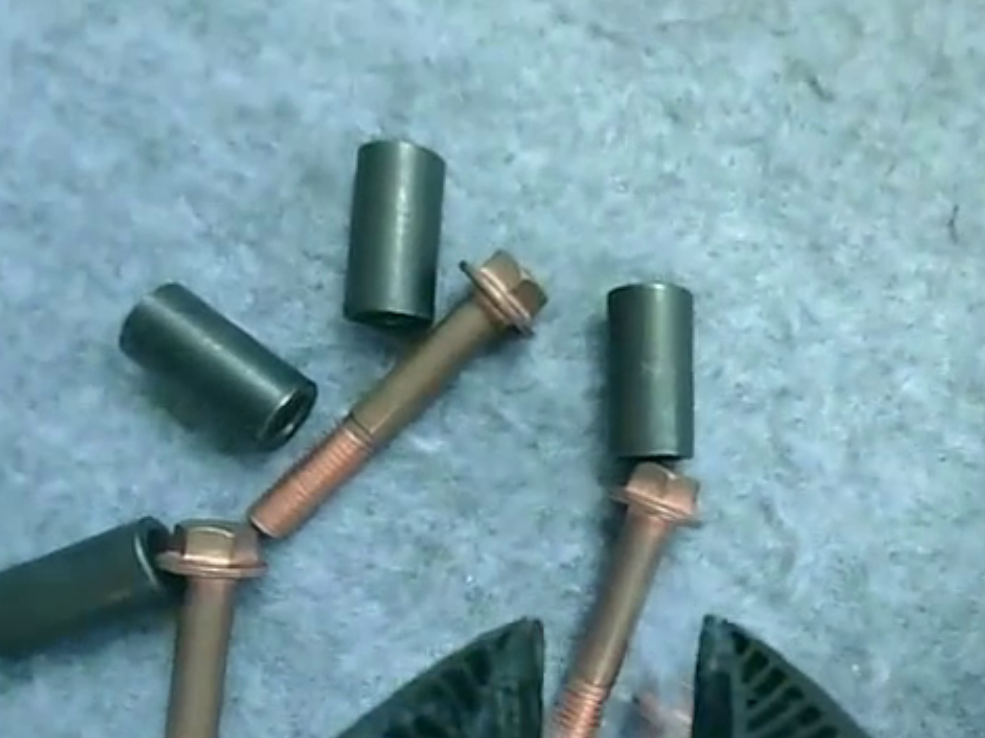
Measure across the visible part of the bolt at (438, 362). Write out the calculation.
Real size ≈ 7.1 cm
Opposite edges: (290, 535), (519, 269)
Size in the image = √((519 − 290)² + (535 − 269)²) = 351 px
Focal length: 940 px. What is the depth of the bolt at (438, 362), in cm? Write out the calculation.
Depth = focal length × real size / size in the image = 940 × 7.1 / 351 = 19.0 cm
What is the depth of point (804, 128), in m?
0.205
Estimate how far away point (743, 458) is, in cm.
20.0
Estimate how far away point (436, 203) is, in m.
0.189
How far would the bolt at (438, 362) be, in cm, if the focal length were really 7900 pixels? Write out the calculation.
Depth = focal length × real size / size in the image = 7900 × 7.1 / 351 = 159.8 cm
